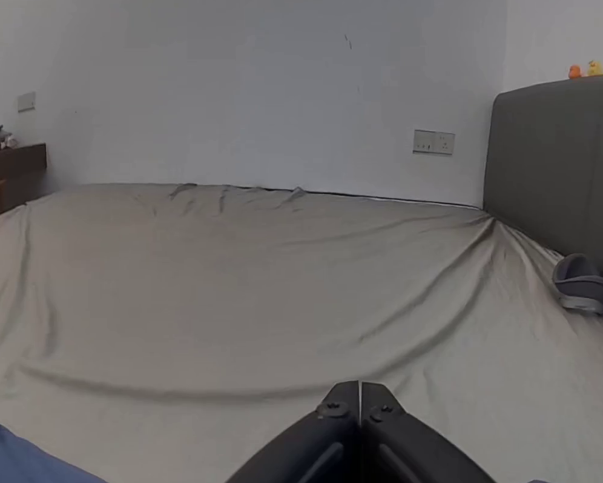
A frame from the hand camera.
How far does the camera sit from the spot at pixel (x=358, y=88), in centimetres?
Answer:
About 131.0 cm.
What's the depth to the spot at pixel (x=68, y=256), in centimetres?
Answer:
About 71.4 cm.
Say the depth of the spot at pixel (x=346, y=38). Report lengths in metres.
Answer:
About 1.251 m.
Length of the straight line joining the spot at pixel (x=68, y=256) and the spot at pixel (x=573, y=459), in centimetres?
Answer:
About 97.6 cm.
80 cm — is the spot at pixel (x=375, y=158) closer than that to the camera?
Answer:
Nope.
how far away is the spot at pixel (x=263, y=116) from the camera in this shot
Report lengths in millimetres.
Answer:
About 1397 mm.
